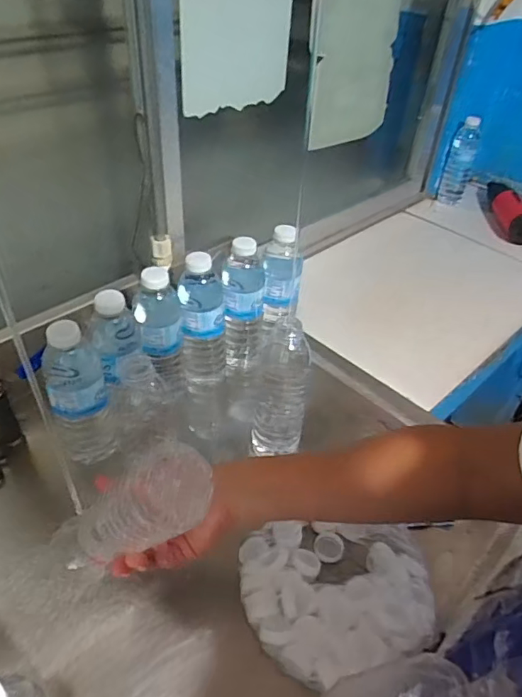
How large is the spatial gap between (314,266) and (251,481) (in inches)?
26.28

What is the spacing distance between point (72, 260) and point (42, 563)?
447mm

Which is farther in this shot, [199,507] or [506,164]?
[506,164]

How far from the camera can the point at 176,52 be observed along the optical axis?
25.65 inches

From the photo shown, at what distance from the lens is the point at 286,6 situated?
2.555 ft

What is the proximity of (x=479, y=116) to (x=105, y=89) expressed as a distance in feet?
2.852

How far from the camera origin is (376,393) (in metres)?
0.745

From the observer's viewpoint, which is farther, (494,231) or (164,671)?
(494,231)

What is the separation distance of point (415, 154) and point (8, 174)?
0.907 metres

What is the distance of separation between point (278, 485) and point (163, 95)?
53.0 centimetres

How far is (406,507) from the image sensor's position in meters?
0.436

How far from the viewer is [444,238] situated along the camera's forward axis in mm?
1185

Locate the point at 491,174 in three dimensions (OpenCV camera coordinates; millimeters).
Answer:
(599, -450, 1337)

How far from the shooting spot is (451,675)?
0.921 ft

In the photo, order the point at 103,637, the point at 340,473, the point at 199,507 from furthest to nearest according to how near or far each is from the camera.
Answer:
1. the point at 103,637
2. the point at 340,473
3. the point at 199,507

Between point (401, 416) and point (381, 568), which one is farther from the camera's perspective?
point (401, 416)

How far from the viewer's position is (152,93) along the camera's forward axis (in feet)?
2.203

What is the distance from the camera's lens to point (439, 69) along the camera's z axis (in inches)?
44.79

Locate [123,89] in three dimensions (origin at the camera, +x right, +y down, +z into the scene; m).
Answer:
(-0.237, -0.444, 0.885)

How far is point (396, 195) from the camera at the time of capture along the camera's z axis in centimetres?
124.6

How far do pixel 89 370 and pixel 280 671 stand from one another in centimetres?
35.2

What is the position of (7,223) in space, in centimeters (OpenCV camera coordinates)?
(-37.1, -18.3, 75.4)

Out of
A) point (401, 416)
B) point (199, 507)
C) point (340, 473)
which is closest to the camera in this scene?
point (199, 507)
